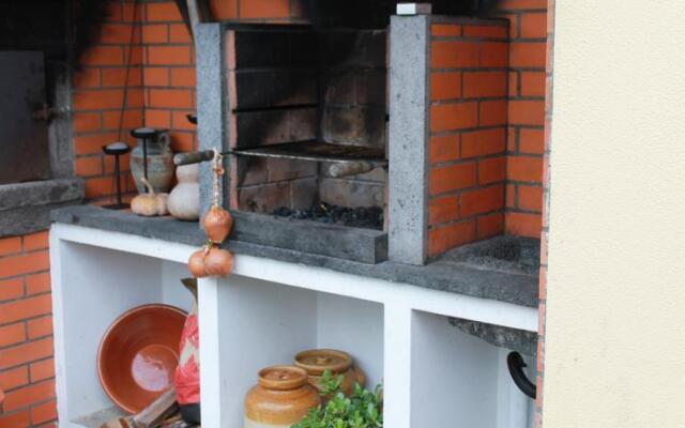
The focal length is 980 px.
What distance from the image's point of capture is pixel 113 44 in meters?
4.21

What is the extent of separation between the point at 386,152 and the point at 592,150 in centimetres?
107

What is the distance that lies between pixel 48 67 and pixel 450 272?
6.83 feet

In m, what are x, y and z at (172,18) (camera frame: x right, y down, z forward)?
(-0.72, -0.83, 4.17)

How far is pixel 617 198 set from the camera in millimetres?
2051

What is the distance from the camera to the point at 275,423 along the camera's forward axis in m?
3.41

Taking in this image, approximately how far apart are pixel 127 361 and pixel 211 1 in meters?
1.59

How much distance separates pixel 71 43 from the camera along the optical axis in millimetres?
4055

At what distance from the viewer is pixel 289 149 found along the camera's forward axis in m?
3.48

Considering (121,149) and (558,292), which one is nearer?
(558,292)

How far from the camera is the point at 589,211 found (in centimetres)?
210

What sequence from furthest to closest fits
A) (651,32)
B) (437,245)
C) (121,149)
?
1. (121,149)
2. (437,245)
3. (651,32)

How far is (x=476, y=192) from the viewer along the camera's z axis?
318 cm

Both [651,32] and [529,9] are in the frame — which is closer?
[651,32]

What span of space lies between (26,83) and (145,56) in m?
0.59

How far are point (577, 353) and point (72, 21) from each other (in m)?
2.73

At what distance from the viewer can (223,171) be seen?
341 cm

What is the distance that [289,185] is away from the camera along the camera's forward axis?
3.70 metres

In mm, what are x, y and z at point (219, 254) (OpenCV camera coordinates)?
(-409, 134, 3283)

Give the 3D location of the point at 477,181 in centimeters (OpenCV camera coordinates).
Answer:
(44, -11, 319)

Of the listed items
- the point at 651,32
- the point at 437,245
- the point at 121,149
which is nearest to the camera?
the point at 651,32

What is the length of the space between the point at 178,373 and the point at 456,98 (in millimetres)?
1614

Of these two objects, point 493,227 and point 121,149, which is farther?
point 121,149
